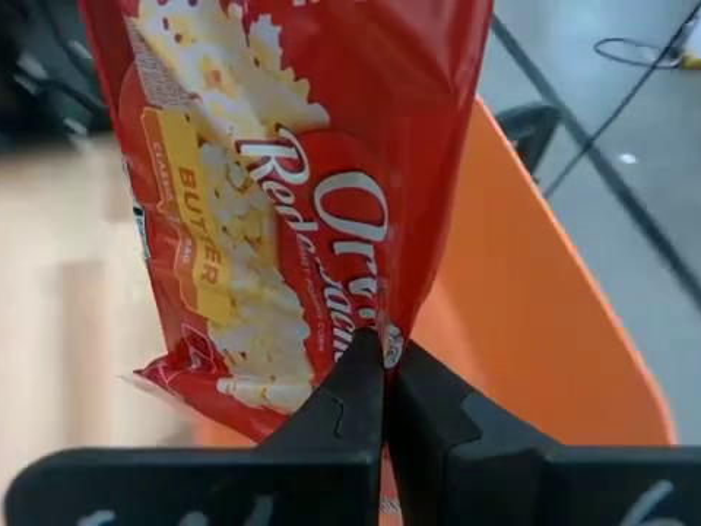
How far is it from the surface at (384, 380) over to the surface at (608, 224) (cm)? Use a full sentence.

A straight line from the surface at (384, 380) to the surface at (608, 224) would be 169.7 cm long.

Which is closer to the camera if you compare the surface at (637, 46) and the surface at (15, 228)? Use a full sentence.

Of the surface at (637, 46) and the surface at (15, 228), the shallower in depth is the surface at (15, 228).

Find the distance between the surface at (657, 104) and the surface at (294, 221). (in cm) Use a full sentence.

Measured in 3D, the distance from the surface at (657, 104) to the surface at (294, 221) is 230.8 cm.

